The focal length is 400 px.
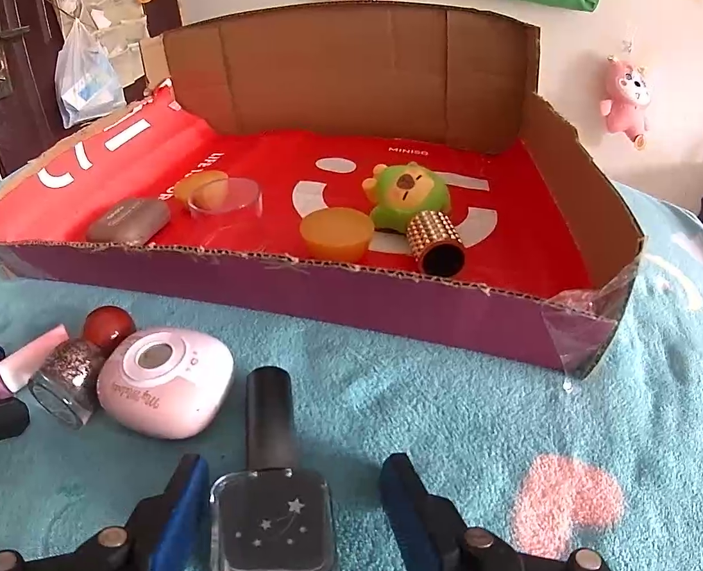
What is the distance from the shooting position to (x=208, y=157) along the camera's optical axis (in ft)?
1.113

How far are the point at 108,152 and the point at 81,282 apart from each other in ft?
0.529

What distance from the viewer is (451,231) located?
0.600ft

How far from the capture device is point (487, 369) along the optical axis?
0.153 metres

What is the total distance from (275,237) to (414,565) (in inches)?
7.16

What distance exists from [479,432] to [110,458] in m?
0.138

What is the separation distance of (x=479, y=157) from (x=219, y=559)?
35.4 centimetres

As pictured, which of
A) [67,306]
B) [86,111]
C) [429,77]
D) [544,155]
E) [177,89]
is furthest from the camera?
[86,111]

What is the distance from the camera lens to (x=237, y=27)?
31.2 cm

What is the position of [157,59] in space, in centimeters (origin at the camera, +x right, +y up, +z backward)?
(-18.6, 25.1, -32.9)

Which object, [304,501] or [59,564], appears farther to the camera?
[304,501]

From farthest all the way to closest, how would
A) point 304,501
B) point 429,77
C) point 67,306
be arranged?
point 429,77 → point 67,306 → point 304,501

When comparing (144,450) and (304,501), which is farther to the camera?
(144,450)

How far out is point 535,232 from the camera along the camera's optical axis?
0.218 m

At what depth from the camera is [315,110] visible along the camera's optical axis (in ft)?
1.177

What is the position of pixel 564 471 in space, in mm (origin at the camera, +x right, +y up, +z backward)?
(80, -62, -116)

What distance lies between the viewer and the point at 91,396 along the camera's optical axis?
12.5cm

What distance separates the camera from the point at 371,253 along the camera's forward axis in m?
0.208

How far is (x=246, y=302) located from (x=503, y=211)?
184mm

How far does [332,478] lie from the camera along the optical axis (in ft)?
0.380

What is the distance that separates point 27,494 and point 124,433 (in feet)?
0.169

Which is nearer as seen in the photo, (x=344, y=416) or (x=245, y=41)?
(x=344, y=416)

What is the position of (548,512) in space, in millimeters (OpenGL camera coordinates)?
(70, -71, -105)
